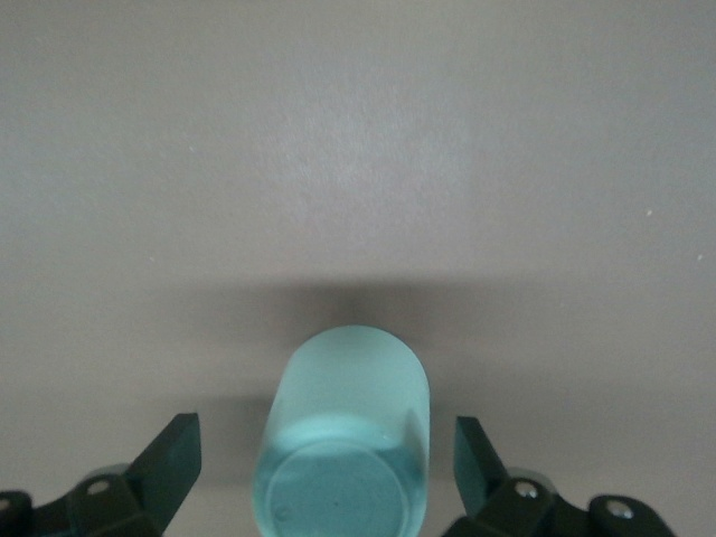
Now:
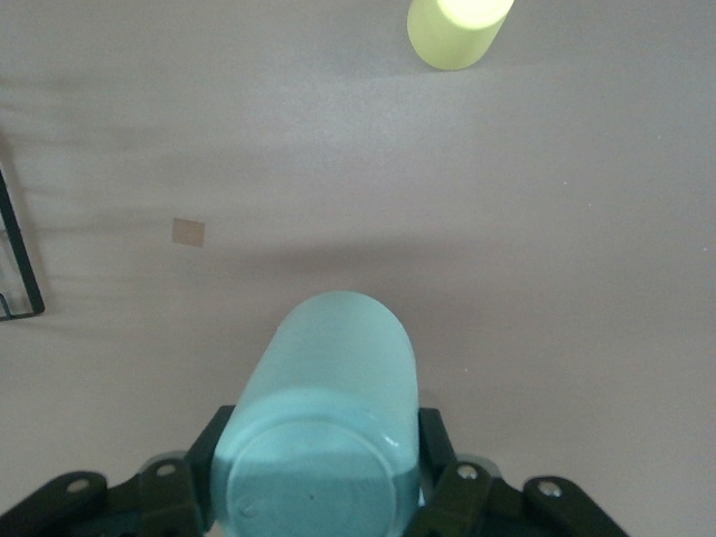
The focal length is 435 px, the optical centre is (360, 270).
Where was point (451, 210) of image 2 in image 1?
[421, 256]
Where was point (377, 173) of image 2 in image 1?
[279, 177]
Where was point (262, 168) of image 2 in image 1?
[65, 156]
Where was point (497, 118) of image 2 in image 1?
[517, 79]
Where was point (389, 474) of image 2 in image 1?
moved
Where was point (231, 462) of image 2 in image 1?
moved
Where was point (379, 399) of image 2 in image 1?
moved
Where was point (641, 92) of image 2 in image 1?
out of view
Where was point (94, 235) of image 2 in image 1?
out of view
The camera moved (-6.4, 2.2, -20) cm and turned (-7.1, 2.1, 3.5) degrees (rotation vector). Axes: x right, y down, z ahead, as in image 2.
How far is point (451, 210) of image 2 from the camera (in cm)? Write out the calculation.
In image 1: (421, 256)
Lens distortion: small
Without the rotation = (421, 256) rotated by (7.1, -2.1, -3.5) degrees = (403, 198)
Shift in x = 403 - 451 = -48 px
Pixels from centre = 403 - 360 = 43 px
Depth = (focal length * move right - pixels from centre * move ahead) / shift = (435 * (-6.4) - 43 * (-20)) / (-48) = (-2784 - (-860)) / (-48) = -1924 / (-48) = 40.1 cm
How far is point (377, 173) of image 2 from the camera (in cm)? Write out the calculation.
In image 1: (279, 177)
Lens distortion: small
Without the rotation = (279, 177) rotated by (7.1, -2.1, -3.5) degrees = (252, 124)
Shift in x = 252 - 377 = -125 px
Pixels from centre = 252 - 360 = -108 px
Depth = (focal length * move right - pixels from centre * move ahead) / shift = (435 * (-6.4) - (-108) * (-20)) / (-125) = (-2784 - 2160) / (-125) = -4944 / (-125) = 39.6 cm
